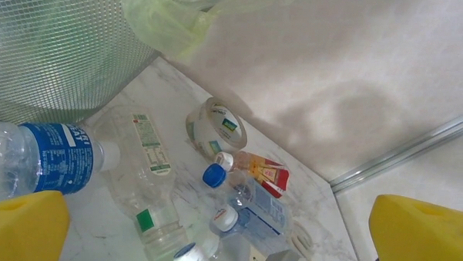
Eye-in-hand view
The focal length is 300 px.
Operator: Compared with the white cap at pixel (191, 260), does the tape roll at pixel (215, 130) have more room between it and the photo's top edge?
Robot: no
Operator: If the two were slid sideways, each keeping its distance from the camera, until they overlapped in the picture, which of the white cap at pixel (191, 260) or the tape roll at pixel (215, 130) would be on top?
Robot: the white cap
